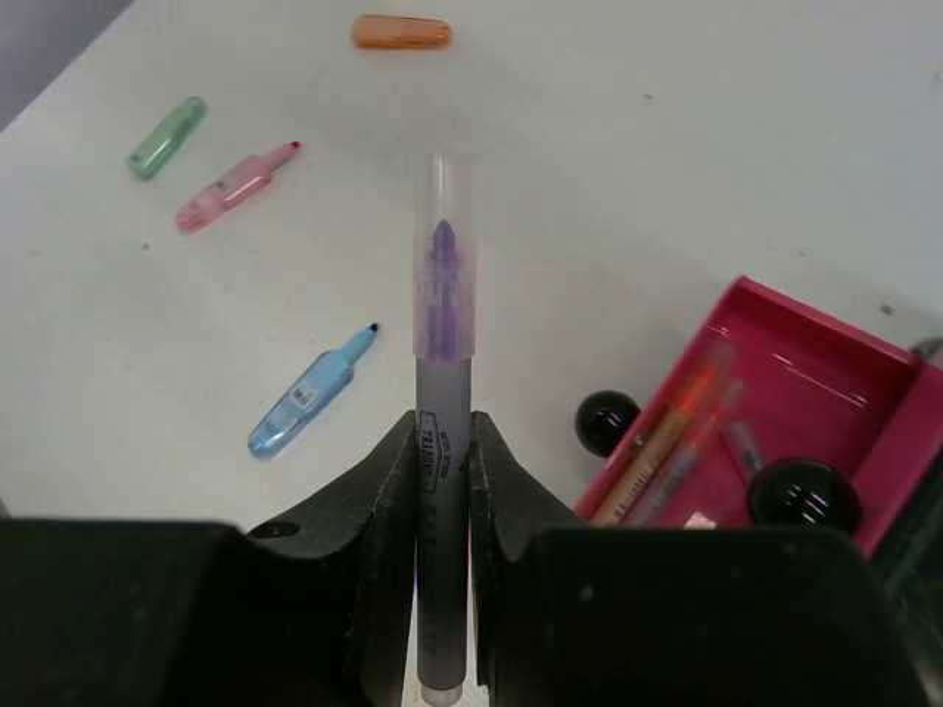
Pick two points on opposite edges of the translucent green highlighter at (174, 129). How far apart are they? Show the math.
True size ≈ 8.9 cm
Edge pixels: (134, 174), (202, 99)
Apparent size = √((202 - 134)² + (174 - 99)²) = 101 px
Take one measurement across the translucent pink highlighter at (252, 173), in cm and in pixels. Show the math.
True size ≈ 11.6 cm
Edge pixels: (179, 224), (298, 143)
Apparent size = √((298 - 179)² + (224 - 143)²) = 144 px
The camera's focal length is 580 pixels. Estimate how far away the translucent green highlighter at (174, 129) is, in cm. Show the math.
Distance from the camera = focal length · true size / apparent size = 580 · 8.9 / 101 = 51.1 cm
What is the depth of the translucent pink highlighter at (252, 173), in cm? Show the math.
Distance from the camera = focal length · true size / apparent size = 580 · 11.6 / 144 = 46.7 cm
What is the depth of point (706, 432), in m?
0.26
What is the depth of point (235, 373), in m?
0.41
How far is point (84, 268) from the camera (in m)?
0.48
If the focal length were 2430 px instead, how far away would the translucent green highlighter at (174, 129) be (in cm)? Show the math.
Distance from the camera = focal length · true size / apparent size = 2430 · 8.9 / 101 = 214.1 cm
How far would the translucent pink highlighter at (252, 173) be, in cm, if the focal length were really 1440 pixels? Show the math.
Distance from the camera = focal length · true size / apparent size = 1440 · 11.6 / 144 = 116.0 cm
